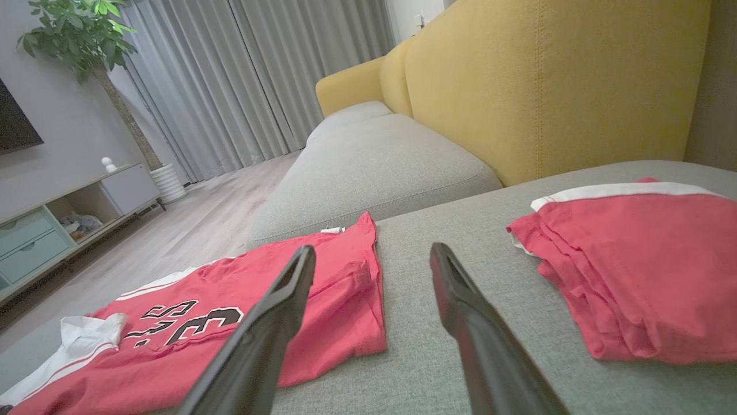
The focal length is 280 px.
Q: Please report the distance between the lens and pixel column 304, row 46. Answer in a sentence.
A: The depth is 3.15 m.
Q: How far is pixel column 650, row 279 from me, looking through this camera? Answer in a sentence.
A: The camera is 0.15 m from pixel column 650, row 279.
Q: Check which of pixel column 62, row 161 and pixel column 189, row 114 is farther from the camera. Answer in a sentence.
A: It would be pixel column 189, row 114.
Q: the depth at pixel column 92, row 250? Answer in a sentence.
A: I'd estimate 2.28 m.
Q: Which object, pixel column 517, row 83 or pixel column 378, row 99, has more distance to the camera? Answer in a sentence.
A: I think pixel column 378, row 99.
